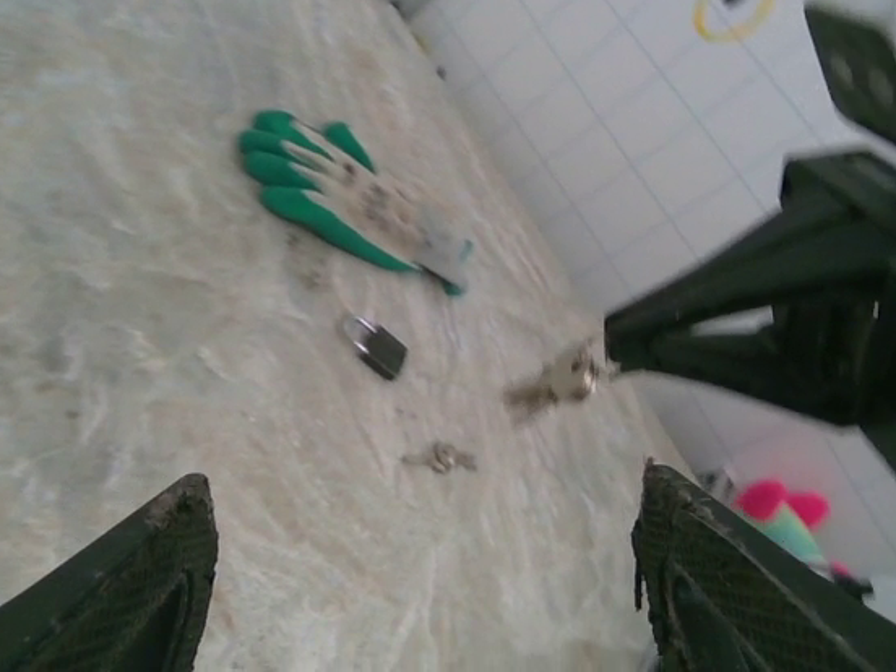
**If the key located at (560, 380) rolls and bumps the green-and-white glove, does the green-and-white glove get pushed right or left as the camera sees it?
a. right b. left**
b. left

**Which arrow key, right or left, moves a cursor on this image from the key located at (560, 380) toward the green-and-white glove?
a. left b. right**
a. left

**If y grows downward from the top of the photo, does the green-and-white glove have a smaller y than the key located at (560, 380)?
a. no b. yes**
b. yes

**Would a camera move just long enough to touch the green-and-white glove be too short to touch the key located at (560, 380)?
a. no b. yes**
a. no

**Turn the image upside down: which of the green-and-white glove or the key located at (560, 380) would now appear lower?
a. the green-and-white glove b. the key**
a. the green-and-white glove

